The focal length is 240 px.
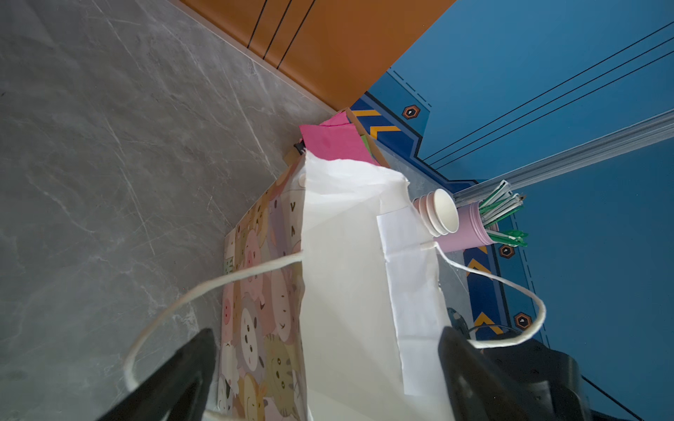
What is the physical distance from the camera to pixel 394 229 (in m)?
0.24

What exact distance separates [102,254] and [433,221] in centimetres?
50.9

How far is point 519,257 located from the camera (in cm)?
73.5

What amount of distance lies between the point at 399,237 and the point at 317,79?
48.5cm

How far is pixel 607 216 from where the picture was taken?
24.24 inches

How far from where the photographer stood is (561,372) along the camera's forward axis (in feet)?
0.67

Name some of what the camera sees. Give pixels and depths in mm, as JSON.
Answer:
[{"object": "bag", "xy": [256, 310], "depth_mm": 210}]

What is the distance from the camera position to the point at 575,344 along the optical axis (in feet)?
1.93

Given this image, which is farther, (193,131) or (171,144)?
(193,131)

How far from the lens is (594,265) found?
0.60 metres

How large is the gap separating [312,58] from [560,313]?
2.881 feet

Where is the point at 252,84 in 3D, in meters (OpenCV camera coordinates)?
(-0.156, -0.235, 0.486)

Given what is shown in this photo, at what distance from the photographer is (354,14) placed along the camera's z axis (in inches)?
18.02

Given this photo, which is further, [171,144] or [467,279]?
[467,279]

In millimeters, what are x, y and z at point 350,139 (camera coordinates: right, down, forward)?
(51, -146, 552)

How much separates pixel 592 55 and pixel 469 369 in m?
0.72

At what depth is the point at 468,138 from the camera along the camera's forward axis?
2.285 feet

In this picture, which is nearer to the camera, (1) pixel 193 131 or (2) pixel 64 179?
(2) pixel 64 179
